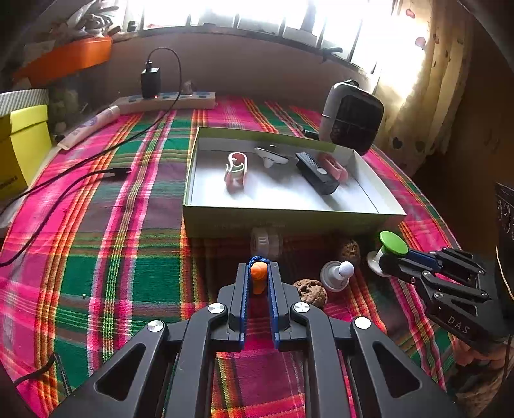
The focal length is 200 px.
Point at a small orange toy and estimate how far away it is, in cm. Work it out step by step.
Pixel: (259, 267)
Edges: (258, 261), (258, 294)
Size in pixels = 294 - 261 = 33 px
Physical size: about 2.0 cm
Distance from the camera = focal length * physical size / size in pixels = 200 * 2.0 / 33 = 12.1 cm
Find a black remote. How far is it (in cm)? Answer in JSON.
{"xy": [322, 180], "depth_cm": 21.7}
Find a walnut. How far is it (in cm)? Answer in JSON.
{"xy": [313, 292], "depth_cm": 11.8}
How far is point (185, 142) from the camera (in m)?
0.259
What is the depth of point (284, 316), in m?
0.072
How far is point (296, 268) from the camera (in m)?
0.157
